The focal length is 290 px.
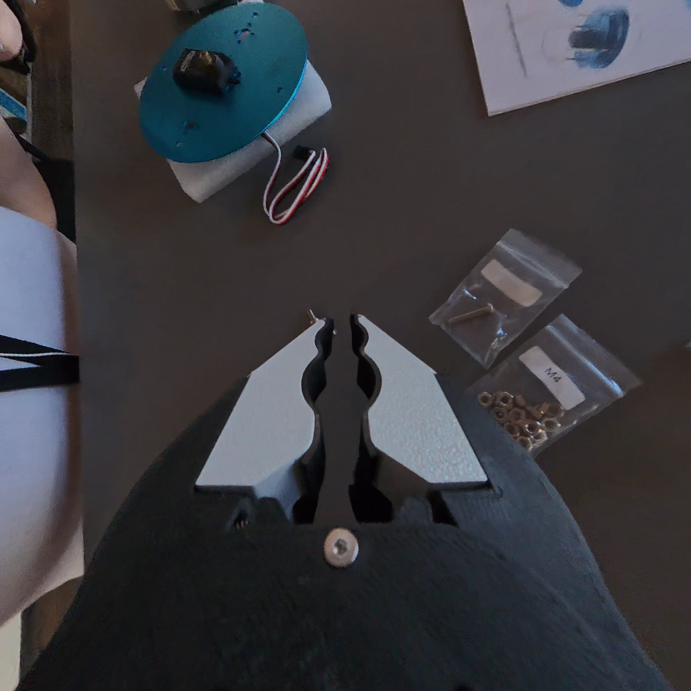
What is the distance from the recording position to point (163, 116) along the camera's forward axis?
190 mm

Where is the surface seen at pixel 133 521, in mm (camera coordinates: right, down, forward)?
(-42, 35, 58)

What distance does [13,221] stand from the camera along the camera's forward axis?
0.227 metres

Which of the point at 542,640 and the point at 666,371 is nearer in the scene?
the point at 542,640

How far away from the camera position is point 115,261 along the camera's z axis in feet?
0.727

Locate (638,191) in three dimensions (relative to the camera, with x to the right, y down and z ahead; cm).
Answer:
(14.3, -7.5, 14.1)

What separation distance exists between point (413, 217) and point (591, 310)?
0.101m

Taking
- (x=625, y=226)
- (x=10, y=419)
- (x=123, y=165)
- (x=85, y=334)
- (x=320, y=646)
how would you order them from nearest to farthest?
(x=320, y=646) → (x=625, y=226) → (x=10, y=419) → (x=85, y=334) → (x=123, y=165)

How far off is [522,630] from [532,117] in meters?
0.221

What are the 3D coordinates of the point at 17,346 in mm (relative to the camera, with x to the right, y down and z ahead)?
(-223, 1, 197)

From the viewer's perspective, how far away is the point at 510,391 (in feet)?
0.454

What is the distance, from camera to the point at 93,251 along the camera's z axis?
0.753ft

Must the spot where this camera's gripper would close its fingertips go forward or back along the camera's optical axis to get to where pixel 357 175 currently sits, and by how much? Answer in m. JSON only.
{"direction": "forward", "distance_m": 0.030}

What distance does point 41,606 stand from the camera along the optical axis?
4.823 ft

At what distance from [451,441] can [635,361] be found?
0.117 m

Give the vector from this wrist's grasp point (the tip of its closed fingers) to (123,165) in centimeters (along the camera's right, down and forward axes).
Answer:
(-18.1, -13.6, 8.6)

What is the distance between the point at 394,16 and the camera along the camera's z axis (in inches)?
7.81

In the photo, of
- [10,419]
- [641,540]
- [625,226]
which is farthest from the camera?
[10,419]

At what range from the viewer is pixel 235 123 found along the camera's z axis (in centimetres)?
17.2

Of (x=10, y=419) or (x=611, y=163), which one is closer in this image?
(x=611, y=163)

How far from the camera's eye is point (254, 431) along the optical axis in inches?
3.01

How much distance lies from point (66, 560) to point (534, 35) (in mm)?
462

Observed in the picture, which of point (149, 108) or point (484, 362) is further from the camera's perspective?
point (149, 108)

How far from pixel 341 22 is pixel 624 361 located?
0.932ft

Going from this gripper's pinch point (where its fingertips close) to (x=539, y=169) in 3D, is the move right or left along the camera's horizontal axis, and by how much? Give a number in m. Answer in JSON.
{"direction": "right", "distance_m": 0.105}

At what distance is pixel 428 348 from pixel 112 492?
21.5cm

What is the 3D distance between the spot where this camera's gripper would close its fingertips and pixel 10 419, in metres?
0.222
